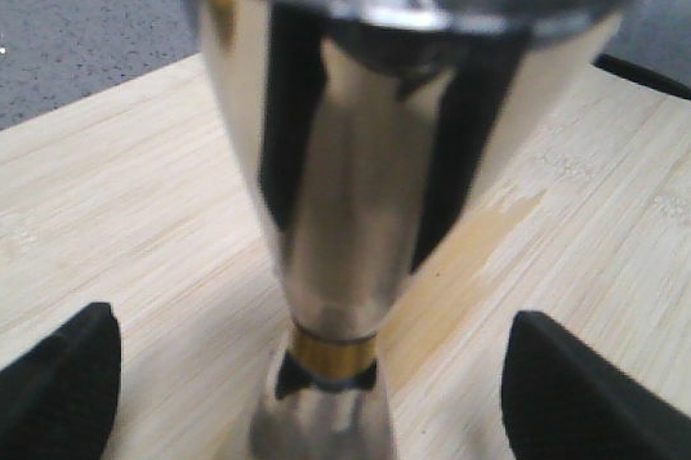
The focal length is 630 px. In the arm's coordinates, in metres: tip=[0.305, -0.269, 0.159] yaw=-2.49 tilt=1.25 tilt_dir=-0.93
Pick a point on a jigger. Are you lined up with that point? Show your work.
Jigger: at (392, 31)
Going straight down, the gripper lands at: (301, 452)
Error right in the image ≈ 0.000 m
Error up in the image ≈ -0.020 m (measured parallel to the ground, though from here the point appears above the landing spot)
Image right, in the arm's axes = (cos(yaw), sin(yaw)) = (cos(-2.49), sin(-2.49)) = (-0.795, -0.606)
Image up, in the arm's axes = (-sin(yaw), cos(yaw)) = (0.606, -0.795)
Move = error right × image right + error up × image up = 0.000 × (-0.795, -0.606) + (-0.020) × (0.606, -0.795) = (-0.012, 0.016) m
Target = tip + move = (0.305, -0.269) + (-0.012, 0.016) = (0.293, -0.253) m
Length of the move = √((-0.012)² + 0.016²) = 0.02000 m
Lined up (within 0.02 m)? 0.02000 ≥ 0.02, so no
